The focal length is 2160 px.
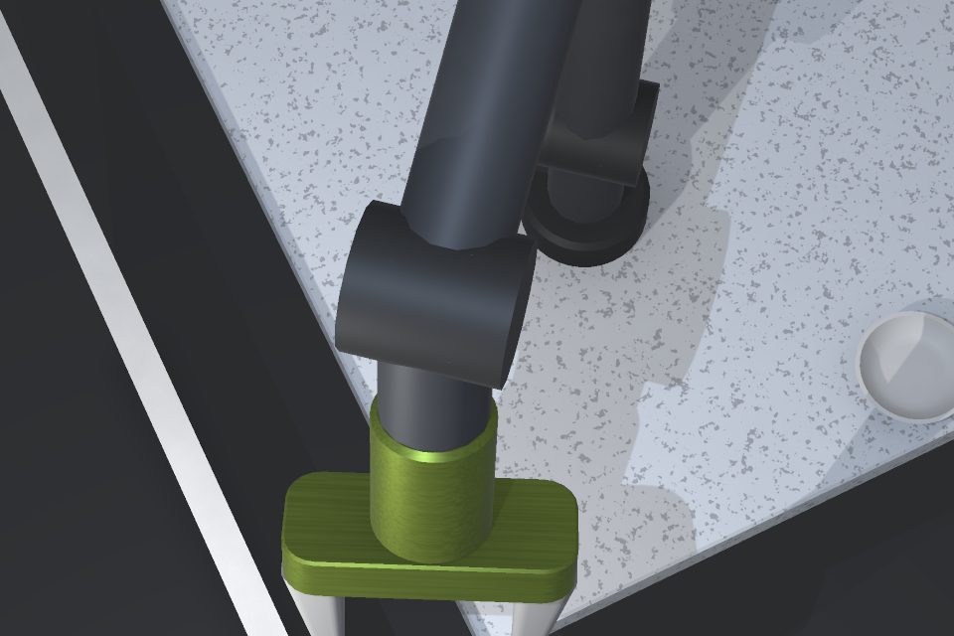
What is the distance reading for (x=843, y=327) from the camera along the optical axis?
140.8cm

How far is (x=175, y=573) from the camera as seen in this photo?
2204 millimetres

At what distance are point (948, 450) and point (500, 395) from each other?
980 mm

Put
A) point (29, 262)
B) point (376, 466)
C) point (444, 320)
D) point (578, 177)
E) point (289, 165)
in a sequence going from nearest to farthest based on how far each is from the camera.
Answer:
point (444, 320), point (376, 466), point (578, 177), point (289, 165), point (29, 262)

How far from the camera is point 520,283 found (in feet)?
2.825

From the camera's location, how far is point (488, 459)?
0.945 meters

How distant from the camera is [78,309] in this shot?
7.578 ft

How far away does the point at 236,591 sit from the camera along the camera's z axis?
1.205m

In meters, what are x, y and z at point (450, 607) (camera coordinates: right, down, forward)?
(-0.027, 0.293, 2.190)

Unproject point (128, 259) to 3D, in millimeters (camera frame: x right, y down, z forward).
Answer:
(-375, -63, 2330)

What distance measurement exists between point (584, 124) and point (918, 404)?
0.978 feet

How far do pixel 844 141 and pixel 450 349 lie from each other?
0.656 meters

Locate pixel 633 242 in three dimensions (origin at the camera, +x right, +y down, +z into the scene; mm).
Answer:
(103, -49, 1420)

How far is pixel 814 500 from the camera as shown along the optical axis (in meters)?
1.376

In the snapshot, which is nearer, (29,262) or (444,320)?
(444,320)

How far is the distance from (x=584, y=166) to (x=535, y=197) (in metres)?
0.107

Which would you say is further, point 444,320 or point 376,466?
point 376,466

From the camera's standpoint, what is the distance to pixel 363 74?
1477 mm

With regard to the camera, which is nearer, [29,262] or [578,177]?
[578,177]

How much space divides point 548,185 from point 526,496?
427mm

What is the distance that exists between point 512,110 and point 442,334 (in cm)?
9.4

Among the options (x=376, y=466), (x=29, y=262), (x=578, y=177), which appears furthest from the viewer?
(x=29, y=262)

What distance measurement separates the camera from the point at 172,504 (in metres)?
2.231
